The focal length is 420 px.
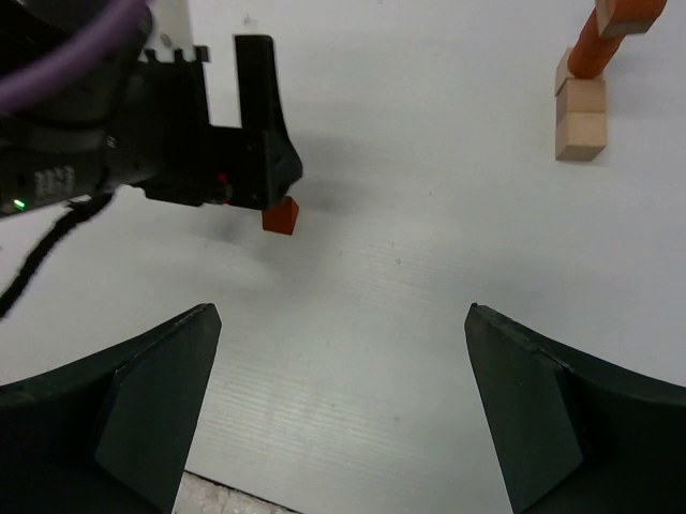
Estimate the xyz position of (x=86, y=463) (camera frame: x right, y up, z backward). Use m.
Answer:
(-0.045, -0.037, -0.075)

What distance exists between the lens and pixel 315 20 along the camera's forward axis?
432 millimetres

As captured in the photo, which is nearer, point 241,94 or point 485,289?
point 241,94

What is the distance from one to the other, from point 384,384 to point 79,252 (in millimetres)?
325

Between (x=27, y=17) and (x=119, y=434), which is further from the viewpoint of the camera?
(x=27, y=17)

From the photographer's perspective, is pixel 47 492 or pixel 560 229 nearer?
pixel 47 492

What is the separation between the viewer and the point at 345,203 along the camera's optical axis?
0.386m

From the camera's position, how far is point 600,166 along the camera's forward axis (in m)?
0.357

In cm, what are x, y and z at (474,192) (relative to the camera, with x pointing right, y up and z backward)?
(11.9, 5.5, -37.0)

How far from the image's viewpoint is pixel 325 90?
0.414 meters

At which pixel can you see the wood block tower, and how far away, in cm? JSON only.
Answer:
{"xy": [581, 107], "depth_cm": 34.0}

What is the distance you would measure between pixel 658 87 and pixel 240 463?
1.590 ft

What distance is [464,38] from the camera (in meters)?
0.402

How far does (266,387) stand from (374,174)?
21.3 centimetres

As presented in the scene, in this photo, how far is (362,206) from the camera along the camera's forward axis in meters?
0.383

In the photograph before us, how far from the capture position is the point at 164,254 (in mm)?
404

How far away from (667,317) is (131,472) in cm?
38.3

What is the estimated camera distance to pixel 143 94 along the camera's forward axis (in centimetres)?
21.5
